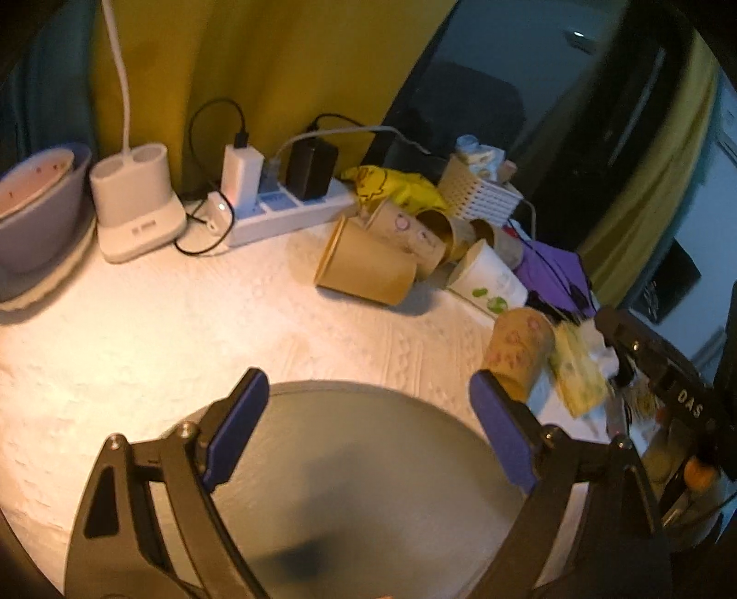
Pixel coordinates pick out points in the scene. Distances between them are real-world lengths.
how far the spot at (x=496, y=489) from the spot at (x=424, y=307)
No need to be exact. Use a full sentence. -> The spot at (x=496, y=489) and the spot at (x=424, y=307) are 20 centimetres apart.
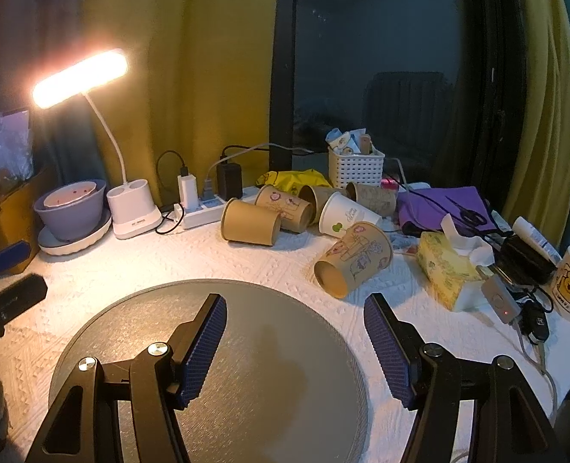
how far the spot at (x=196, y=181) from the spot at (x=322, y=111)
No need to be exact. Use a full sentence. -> The spot at (x=196, y=181) and the spot at (x=322, y=111) are 36 centimetres apart.
